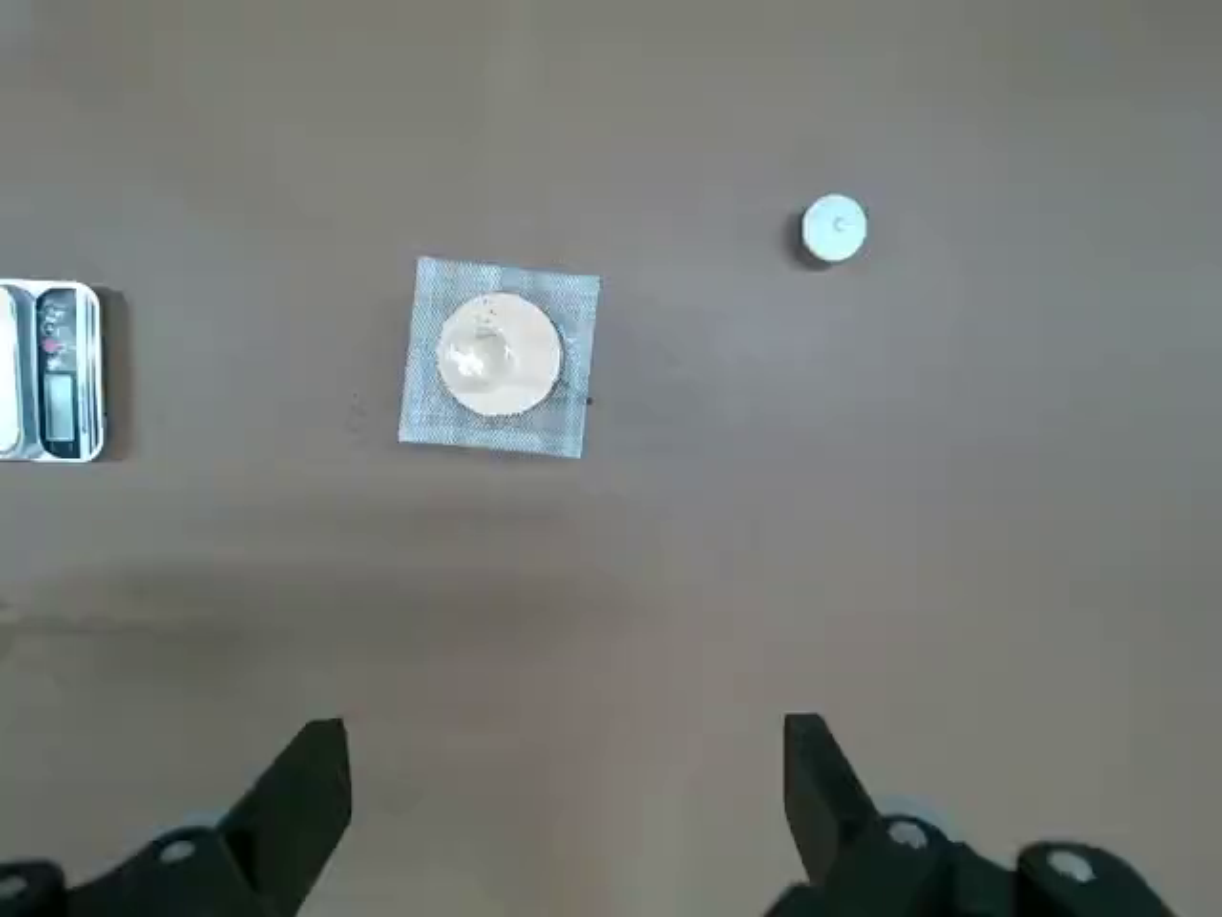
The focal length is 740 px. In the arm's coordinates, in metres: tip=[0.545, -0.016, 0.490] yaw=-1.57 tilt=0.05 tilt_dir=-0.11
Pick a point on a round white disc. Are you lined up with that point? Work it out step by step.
Round white disc: pixel (501, 354)
Spot straight below the gripper: (603, 486)
Error right in the picture ≈ -0.066 m
Error up in the picture ≈ 0.104 m
Picture right, in the arm's axes = (cos(yaw), sin(yaw)) = (cos(-1.57), sin(-1.57)) = (0.001, -1.000)
Picture up, in the arm's axes = (-sin(yaw), cos(yaw)) = (1.000, 0.001)
Move = error right × picture right + error up × picture up = -0.066 × (0.001, -1.000) + 0.104 × (1.000, 0.001) = (0.104, 0.066) m
Goal = tip + move = (0.545, -0.016) + (0.104, 0.066) = (0.649, 0.050) m
Length of the move = √(0.104² + 0.066²) = 0.123 m
Lined up (within 0.02 m)? 0.123 ≥ 0.02, so no
